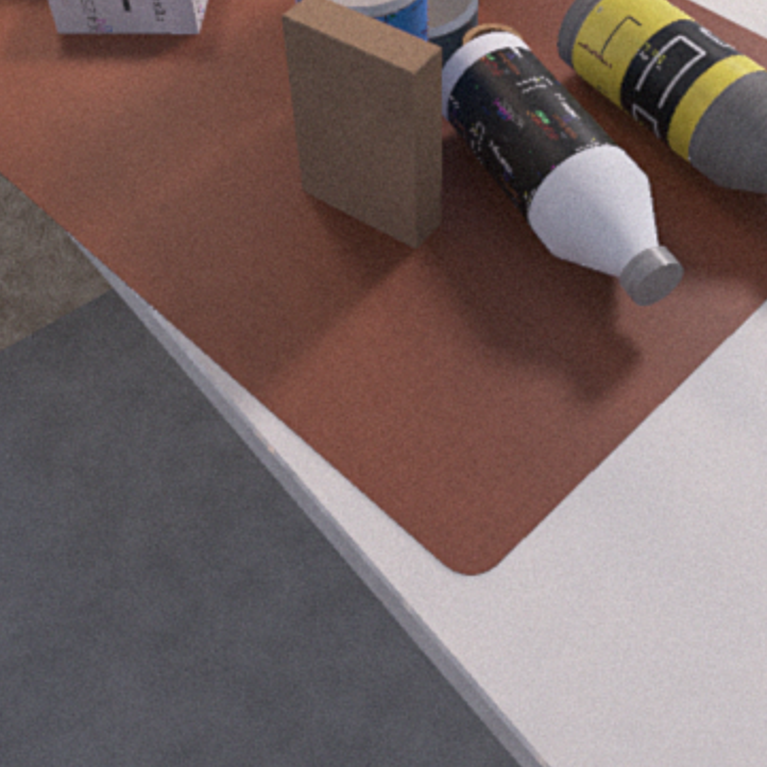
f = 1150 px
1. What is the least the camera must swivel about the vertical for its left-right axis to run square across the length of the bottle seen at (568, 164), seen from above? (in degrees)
about 23 degrees
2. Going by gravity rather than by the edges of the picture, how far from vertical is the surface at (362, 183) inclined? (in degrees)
about 0 degrees
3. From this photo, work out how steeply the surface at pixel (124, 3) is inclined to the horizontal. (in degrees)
about 88 degrees
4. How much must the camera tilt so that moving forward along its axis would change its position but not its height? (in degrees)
about 54 degrees
